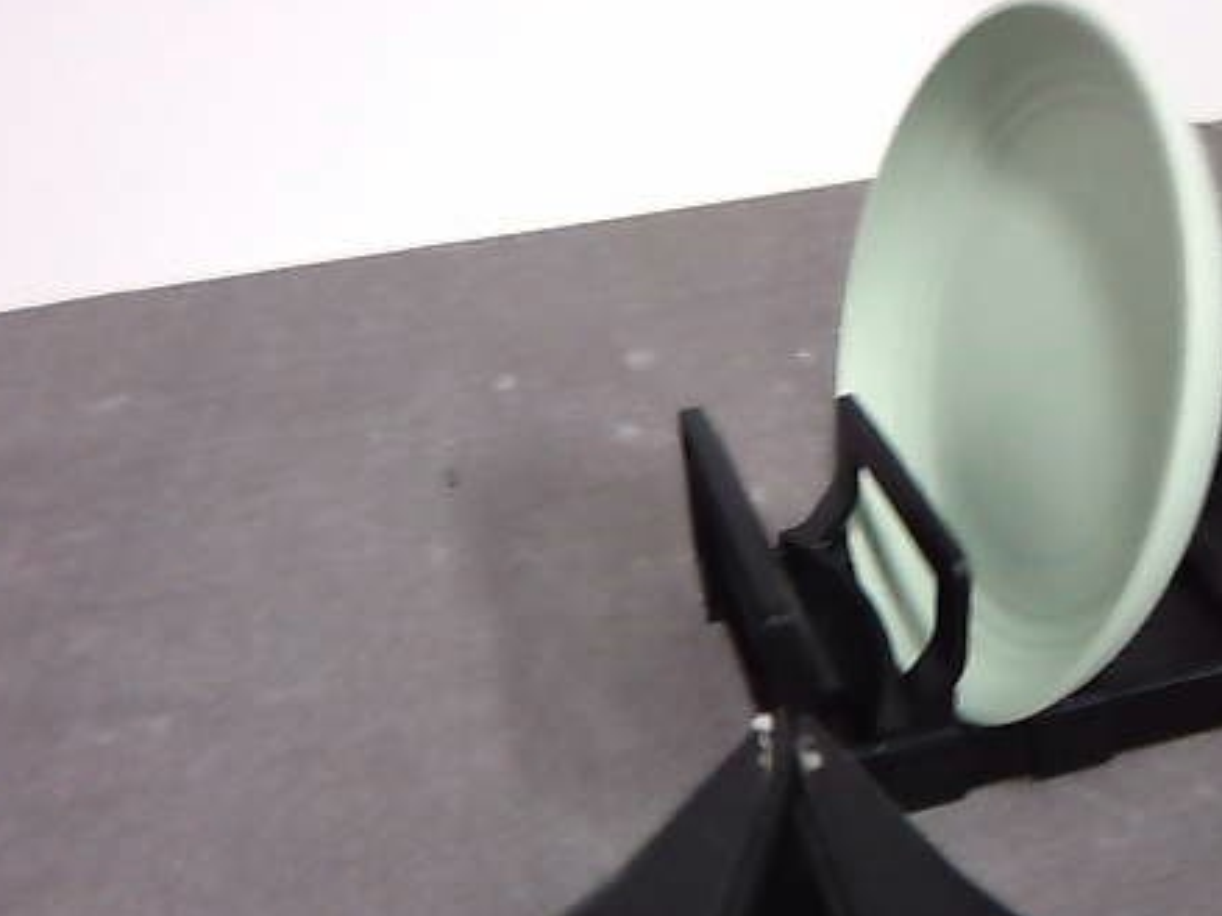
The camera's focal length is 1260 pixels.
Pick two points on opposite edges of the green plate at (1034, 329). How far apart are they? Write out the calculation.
Physical size ≈ 18.6 cm
Edge pixels: (1034, 1), (1034, 711)
Size in the image = 711 - 1 = 710 px
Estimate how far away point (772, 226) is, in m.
0.75
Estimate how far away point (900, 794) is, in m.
0.36
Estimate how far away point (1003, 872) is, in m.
0.34
